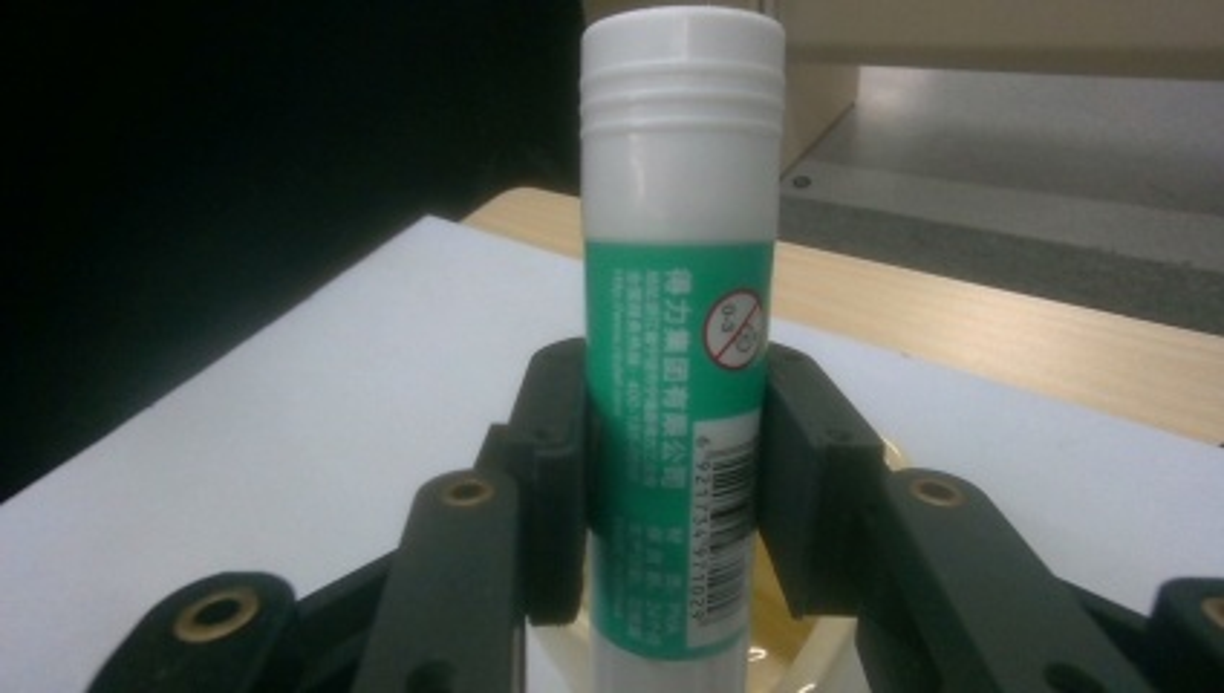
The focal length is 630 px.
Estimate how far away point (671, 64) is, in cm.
7.2
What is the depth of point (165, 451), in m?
0.376
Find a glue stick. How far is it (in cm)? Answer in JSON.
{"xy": [682, 64], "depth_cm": 7.2}
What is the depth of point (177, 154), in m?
0.486
